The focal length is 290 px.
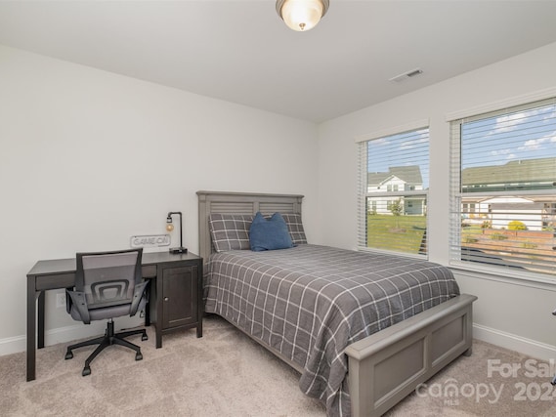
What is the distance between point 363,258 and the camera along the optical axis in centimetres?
274

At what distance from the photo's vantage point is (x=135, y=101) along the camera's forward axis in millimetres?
2894

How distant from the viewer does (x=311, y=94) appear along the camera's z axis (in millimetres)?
3271

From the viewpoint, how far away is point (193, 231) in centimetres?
323

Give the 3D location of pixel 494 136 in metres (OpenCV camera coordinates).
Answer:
(1.97, -0.66, 2.62)

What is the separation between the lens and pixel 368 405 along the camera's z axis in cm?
154

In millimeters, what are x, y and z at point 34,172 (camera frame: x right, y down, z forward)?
(-2078, -308, 2427)

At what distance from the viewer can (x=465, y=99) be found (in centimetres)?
274

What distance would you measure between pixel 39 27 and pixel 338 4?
216 centimetres

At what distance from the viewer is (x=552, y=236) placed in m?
2.30

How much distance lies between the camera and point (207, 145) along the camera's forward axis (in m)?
3.36

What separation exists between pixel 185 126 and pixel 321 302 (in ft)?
8.08

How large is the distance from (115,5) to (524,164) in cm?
334

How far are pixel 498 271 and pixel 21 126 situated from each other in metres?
4.29

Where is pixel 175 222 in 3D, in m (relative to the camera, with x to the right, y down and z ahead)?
(-1.12, 0.15, 3.10)

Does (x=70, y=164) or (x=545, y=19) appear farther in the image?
(x=70, y=164)

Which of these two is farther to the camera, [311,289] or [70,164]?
[70,164]

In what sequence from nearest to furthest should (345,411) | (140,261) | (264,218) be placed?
(345,411) → (140,261) → (264,218)

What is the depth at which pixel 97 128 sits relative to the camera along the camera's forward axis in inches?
106

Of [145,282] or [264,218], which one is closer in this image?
[145,282]

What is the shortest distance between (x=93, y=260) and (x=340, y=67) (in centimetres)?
260

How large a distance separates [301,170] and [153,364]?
298 centimetres

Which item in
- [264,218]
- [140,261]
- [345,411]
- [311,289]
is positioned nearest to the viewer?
[345,411]
